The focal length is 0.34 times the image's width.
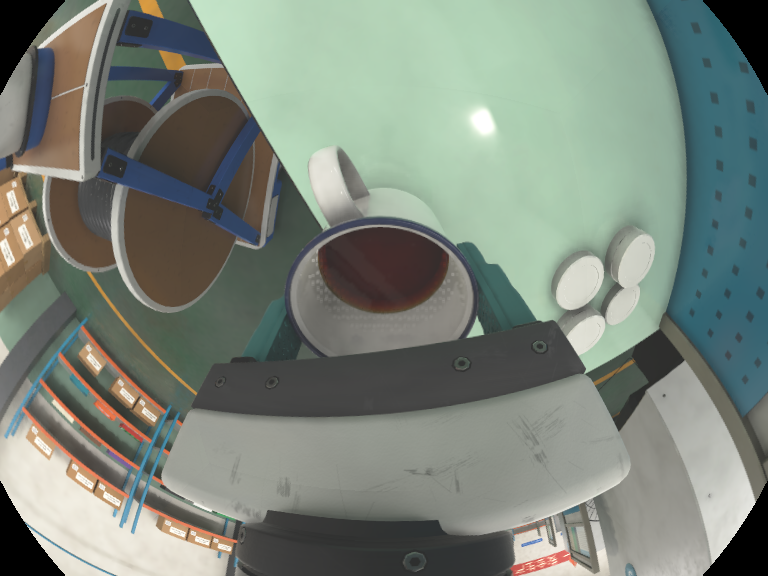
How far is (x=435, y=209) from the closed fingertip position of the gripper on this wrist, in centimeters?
9.0

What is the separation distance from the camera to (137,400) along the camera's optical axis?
189.7 centimetres

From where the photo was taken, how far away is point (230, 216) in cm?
61.2

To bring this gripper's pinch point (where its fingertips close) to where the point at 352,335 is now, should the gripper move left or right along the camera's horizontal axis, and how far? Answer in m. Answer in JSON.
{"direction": "left", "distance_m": 0.019}

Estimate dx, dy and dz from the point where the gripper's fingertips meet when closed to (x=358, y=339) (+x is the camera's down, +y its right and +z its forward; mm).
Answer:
(41, -15, 0)

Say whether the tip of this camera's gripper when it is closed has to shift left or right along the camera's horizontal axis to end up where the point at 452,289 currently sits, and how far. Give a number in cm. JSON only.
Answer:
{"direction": "right", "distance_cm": 3.9}

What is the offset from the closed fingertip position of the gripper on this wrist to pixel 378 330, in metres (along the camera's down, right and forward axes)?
(0.037, -0.003, 0.011)

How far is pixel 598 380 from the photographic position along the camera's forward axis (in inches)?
68.94

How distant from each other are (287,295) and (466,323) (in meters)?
0.08

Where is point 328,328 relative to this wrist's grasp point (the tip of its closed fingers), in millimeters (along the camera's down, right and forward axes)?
(33, -31, -9)

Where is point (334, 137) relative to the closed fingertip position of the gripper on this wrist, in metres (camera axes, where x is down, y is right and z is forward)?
(-0.107, -0.038, 0.023)

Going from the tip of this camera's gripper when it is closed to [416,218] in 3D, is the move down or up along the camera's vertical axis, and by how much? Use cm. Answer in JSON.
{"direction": "up", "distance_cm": 2.0}

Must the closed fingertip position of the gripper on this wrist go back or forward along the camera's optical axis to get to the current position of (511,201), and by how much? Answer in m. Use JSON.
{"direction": "forward", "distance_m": 0.047}

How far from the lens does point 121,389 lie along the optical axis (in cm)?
170.9

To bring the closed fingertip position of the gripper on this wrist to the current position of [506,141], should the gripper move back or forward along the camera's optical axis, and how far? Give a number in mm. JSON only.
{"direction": "forward", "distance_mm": 19}

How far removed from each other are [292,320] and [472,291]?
8.3 centimetres

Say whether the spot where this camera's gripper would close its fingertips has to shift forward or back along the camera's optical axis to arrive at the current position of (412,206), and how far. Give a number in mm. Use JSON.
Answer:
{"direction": "back", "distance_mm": 26}

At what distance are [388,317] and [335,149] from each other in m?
0.11

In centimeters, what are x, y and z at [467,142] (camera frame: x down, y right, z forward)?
(-11.5, 6.6, 17.5)

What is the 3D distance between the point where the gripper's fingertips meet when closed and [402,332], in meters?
0.04
